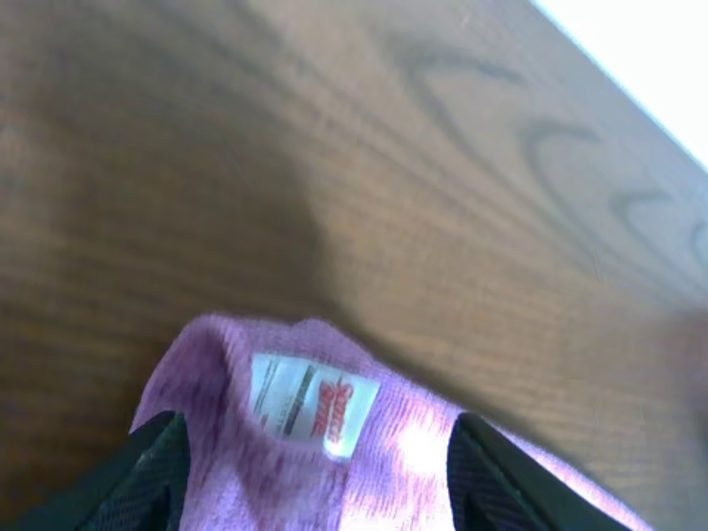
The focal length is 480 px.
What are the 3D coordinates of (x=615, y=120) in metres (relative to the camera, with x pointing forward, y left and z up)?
(0.347, -0.181, 0.101)

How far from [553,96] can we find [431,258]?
6.29 inches

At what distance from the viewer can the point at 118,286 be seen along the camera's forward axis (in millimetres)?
115

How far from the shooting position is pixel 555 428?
23.7cm

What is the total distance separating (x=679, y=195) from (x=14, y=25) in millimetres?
459

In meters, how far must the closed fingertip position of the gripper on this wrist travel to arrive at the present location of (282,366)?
0.022

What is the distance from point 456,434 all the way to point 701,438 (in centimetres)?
36.3

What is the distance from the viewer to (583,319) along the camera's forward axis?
0.271 m

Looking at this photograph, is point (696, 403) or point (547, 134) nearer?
point (547, 134)

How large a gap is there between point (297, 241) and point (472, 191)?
10.2 cm

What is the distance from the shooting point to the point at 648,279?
1.114ft

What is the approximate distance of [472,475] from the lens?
0.081 metres

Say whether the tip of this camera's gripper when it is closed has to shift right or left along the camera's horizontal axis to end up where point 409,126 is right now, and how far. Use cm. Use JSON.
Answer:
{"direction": "right", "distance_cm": 3.1}

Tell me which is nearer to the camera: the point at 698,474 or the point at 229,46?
the point at 229,46

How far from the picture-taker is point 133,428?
110 millimetres

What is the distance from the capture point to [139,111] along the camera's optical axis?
125mm

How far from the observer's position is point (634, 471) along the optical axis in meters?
0.284

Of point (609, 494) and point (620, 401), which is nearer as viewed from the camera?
point (609, 494)

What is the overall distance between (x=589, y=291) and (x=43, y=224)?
0.886ft

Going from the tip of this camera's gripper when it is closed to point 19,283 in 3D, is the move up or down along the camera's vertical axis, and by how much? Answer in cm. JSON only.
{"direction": "up", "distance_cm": 3.0}

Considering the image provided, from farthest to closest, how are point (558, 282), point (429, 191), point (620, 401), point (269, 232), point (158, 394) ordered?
1. point (620, 401)
2. point (558, 282)
3. point (429, 191)
4. point (269, 232)
5. point (158, 394)

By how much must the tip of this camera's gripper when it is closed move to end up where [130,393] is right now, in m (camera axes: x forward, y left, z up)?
(0.019, 0.046, 0.002)

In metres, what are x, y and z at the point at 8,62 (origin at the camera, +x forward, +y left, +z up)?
(0.106, 0.082, 0.048)

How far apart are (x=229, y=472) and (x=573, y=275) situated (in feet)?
0.736

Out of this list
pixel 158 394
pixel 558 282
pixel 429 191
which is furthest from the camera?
pixel 558 282

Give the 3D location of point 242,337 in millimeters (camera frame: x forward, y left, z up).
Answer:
(109, 26, -17)

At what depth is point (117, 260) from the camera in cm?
11.6
